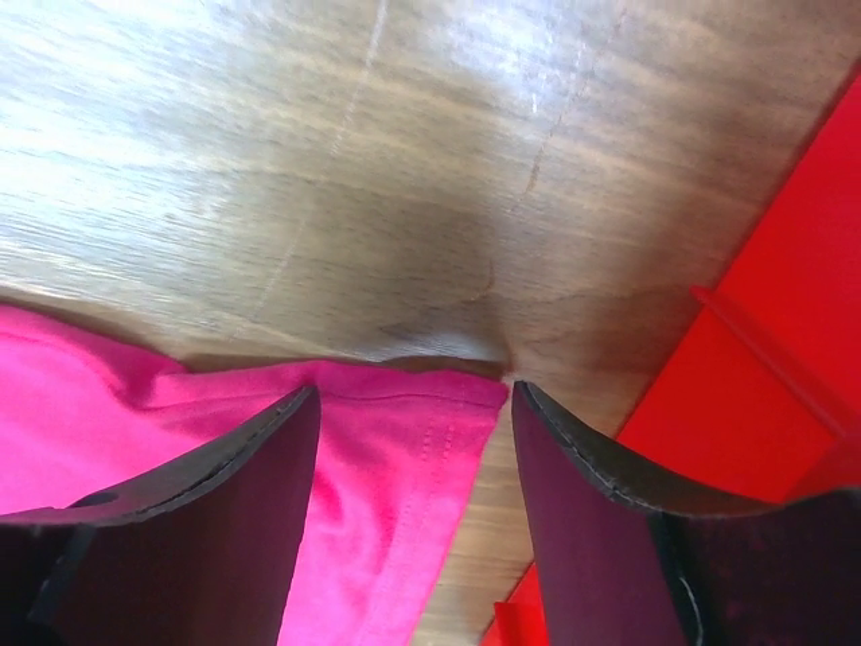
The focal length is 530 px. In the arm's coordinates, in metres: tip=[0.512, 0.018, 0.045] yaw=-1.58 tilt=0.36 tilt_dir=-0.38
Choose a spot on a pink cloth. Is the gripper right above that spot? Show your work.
Pink cloth: at (97, 409)
Going straight down, the gripper lands at: (412, 383)
Offset right in the picture ≈ -0.087 m
Offset up in the picture ≈ -0.001 m
Picture right, in the arm's axes = (cos(yaw), sin(yaw)) = (cos(-1.58), sin(-1.58)) = (-0.009, -1.000)
Picture up, in the arm's axes = (-sin(yaw), cos(yaw)) = (1.000, -0.009)
Move = offset right × picture right + offset up × picture up = -0.087 × (-0.009, -1.000) + (-0.001) × (1.000, -0.009) = (0.000, 0.087) m
Goal = tip + move = (0.512, 0.018) + (0.000, 0.087) = (0.512, 0.105) m
Length of the move = √(0.000² + 0.087²) = 0.087 m
Lined up (within 0.02 m)? 0.087 ≥ 0.02, so no
